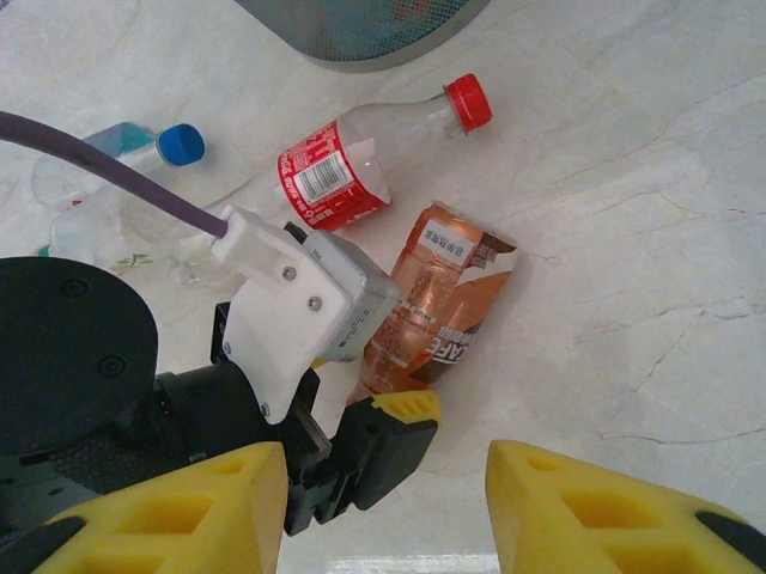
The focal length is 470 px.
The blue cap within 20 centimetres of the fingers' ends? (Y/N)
N.

